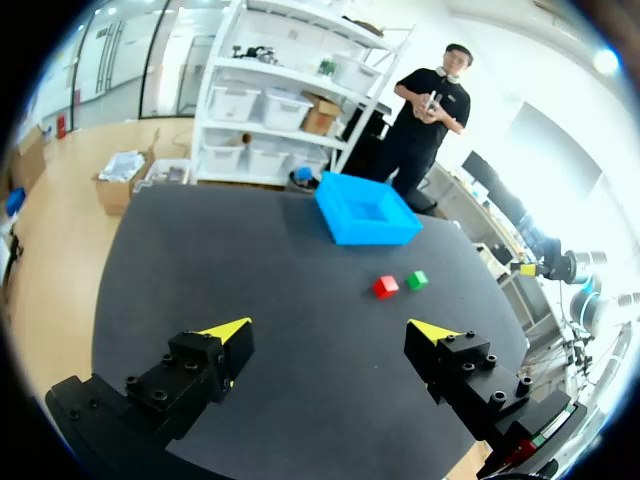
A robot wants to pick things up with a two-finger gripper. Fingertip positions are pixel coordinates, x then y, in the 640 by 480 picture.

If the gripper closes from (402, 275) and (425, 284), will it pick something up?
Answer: Yes

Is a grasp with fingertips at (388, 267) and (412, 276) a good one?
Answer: No

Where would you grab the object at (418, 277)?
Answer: [[400, 275], [427, 289]]

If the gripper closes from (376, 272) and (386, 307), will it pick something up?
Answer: Yes

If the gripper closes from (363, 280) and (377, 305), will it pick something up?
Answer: No

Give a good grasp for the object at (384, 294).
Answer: [[372, 278], [393, 301]]

